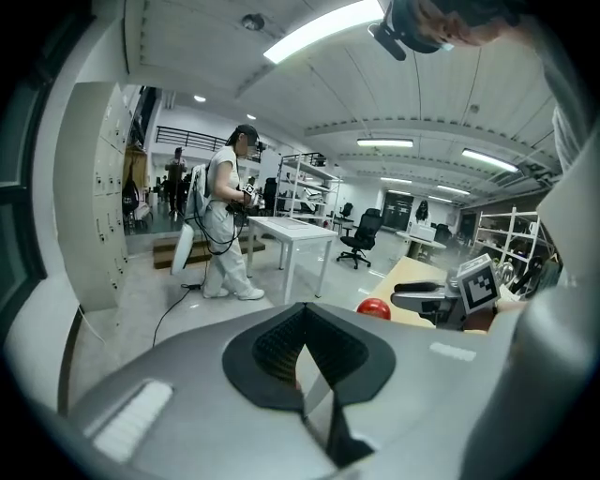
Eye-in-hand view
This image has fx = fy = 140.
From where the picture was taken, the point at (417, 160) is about 119.7 in away.
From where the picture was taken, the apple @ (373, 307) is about 10.4 in away.
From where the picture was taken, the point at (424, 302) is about 7.3 in away.
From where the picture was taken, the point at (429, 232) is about 78.0 in away.
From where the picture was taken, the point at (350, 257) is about 104.1 in away.
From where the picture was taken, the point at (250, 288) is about 50.5 in away.
